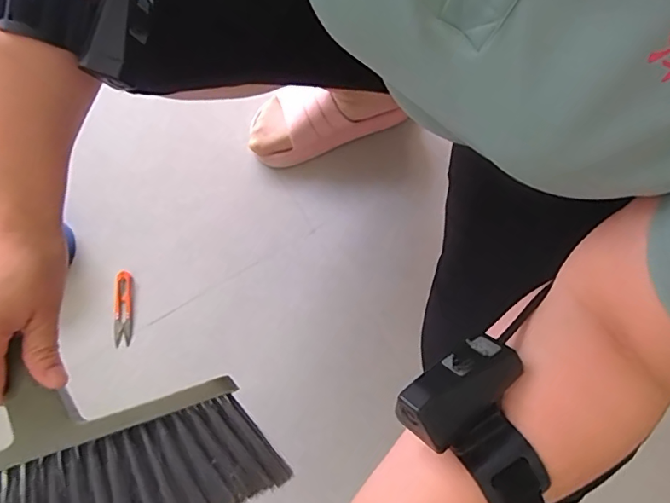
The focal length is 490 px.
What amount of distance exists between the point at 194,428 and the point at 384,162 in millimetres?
497

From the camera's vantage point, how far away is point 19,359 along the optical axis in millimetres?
340

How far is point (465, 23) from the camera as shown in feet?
0.733

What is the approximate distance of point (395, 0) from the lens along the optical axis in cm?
23.5

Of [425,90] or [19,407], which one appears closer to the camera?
[425,90]

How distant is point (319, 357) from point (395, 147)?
1.079ft

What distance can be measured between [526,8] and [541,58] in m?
0.021

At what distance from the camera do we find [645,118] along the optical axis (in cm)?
19.2

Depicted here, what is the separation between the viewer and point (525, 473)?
0.254m

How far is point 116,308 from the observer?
2.219 ft

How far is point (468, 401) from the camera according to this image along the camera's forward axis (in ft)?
0.835

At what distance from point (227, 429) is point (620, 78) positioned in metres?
0.317

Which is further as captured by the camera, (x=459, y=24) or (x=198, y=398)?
(x=198, y=398)

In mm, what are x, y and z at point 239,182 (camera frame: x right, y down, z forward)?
(-147, -107, 750)

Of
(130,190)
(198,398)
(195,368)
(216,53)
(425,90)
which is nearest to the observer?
(425,90)

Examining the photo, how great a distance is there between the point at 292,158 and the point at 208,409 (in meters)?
0.462

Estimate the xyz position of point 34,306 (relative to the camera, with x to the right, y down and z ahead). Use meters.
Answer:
(-0.201, 0.037, 0.327)

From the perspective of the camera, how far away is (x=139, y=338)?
2.181 feet

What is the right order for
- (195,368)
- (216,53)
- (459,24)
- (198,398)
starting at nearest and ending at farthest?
1. (459,24)
2. (198,398)
3. (216,53)
4. (195,368)

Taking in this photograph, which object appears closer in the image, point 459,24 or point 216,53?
point 459,24

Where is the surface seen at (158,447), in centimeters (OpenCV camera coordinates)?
(-12.4, 13.8, 34.4)

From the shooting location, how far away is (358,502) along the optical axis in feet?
0.955

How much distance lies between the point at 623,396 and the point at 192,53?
40.5cm
